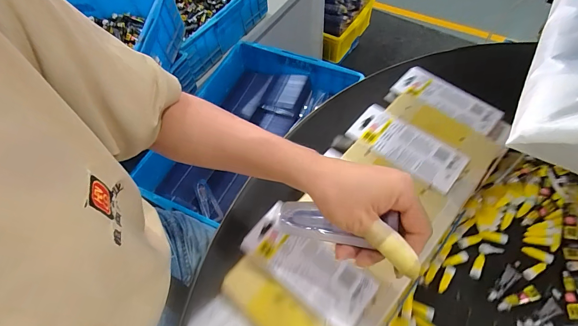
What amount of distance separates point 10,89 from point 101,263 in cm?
12.1

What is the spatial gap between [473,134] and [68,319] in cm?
51.6

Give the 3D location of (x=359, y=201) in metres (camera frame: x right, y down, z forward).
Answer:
(0.055, 0.030, 0.251)

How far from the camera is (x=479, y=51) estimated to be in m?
0.622

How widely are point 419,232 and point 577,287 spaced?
1.009 ft

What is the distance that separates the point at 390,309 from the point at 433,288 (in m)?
0.077

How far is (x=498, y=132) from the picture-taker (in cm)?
50.0

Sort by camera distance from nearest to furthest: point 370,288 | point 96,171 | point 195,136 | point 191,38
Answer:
point 96,171, point 195,136, point 370,288, point 191,38

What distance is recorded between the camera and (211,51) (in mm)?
864

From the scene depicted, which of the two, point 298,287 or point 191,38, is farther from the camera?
point 191,38

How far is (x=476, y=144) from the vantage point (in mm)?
474

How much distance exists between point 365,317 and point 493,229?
22.3 cm

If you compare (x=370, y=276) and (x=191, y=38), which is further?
(x=191, y=38)

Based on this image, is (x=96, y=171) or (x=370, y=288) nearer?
(x=96, y=171)

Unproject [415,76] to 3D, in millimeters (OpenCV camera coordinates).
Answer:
(219, -151, 560)

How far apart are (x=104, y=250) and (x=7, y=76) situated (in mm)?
123

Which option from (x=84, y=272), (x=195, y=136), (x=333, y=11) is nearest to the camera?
(x=84, y=272)

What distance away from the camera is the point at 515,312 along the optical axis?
1.250 feet

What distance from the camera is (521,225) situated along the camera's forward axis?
43.7 cm

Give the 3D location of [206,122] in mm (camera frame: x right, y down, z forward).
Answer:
(-83, -41, 326)

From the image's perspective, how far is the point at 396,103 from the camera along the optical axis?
1.714 ft

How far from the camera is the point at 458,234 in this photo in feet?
1.415

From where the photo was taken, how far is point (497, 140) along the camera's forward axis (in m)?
0.489
